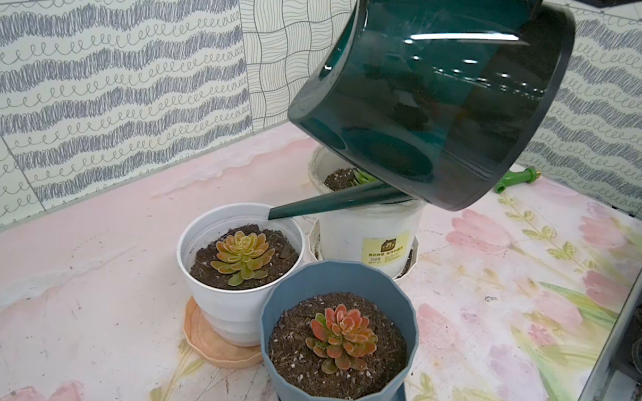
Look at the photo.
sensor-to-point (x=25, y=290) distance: 484 millimeters
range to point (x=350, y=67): 247 millimeters
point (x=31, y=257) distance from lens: 528 millimeters
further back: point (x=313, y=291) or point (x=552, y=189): Point (x=552, y=189)
